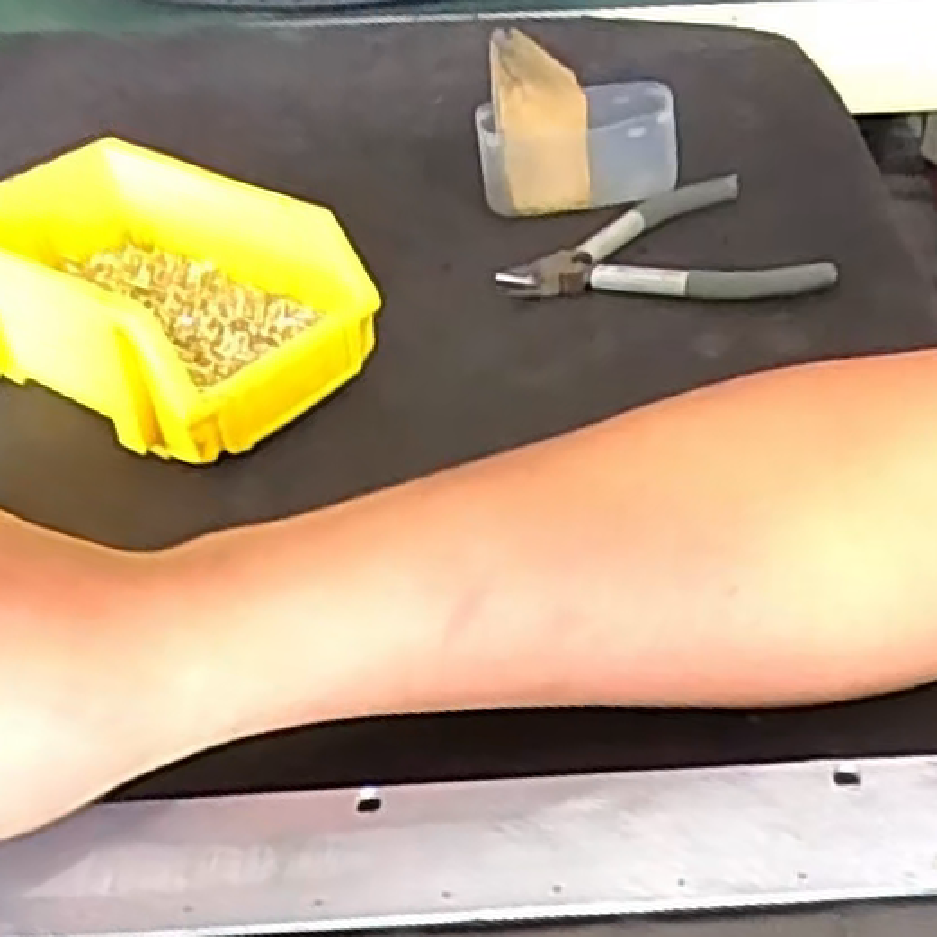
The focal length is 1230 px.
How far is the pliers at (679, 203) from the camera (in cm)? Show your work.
Edges: (495, 272), (839, 272)
Real span parallel to the image plane ≈ 16.2 cm
Apparent span = 839 - 495 = 344 px
Distance from the camera = focal length * real span / apparent span = 1230 * 16.2 / 344 = 57.9 cm
